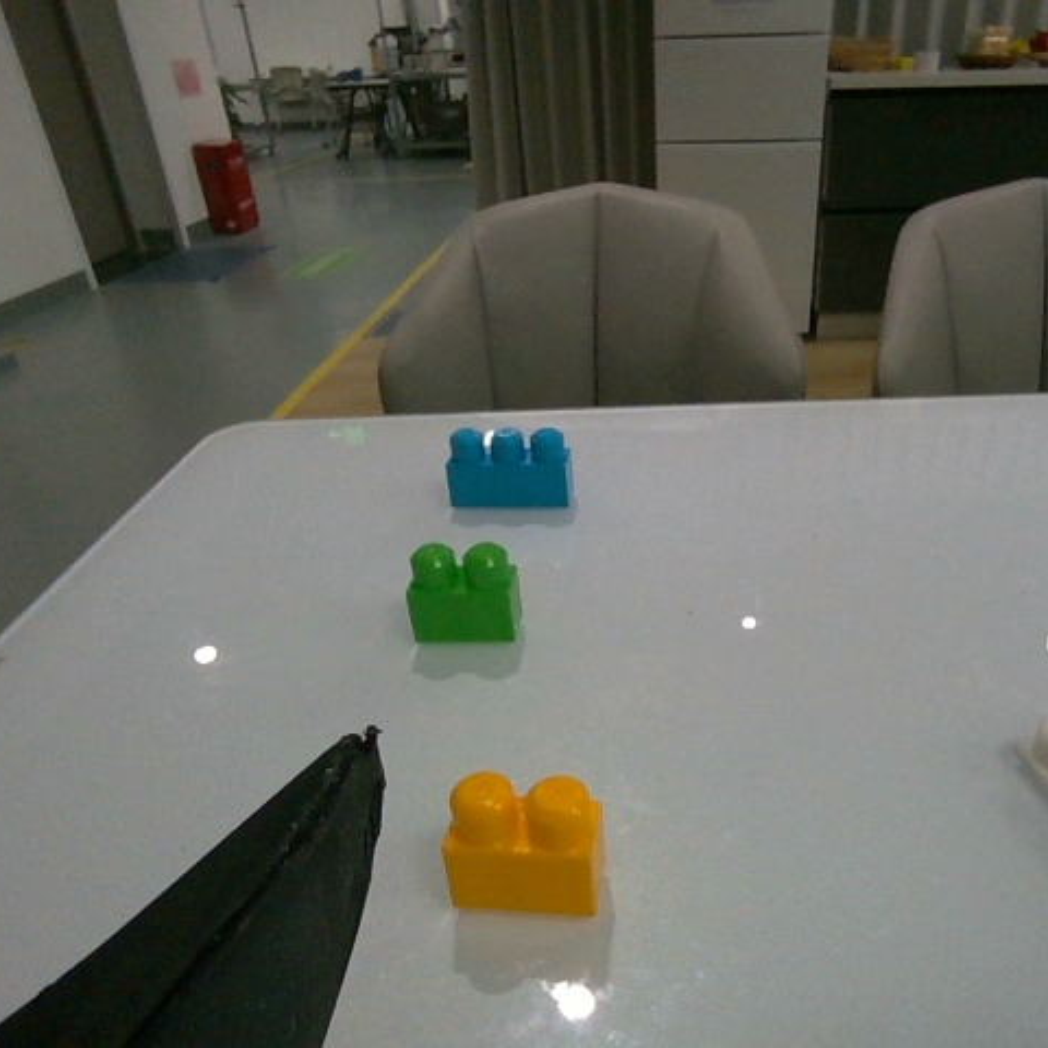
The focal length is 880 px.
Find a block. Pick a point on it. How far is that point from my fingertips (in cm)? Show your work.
Where the fingertips would meet: at (709, 720), depth: about 10.2 cm
Block: at (518, 852), depth: about 35.7 cm
Ahead = object depth - fingertip depth = 35.7 - 10.2 = 25.5 cm
Right of the fingertips: about -5.6 cm
Down from the fingertips: about 10.8 cm
Distance = sqrt(ahead^2 + right^2 + down^2) = sqrt(25.5^2 + (-5.6)^2 + 10.8^2) = 28.3 cm
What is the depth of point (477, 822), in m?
0.353
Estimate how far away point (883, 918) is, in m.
0.368
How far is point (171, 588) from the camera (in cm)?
62.1
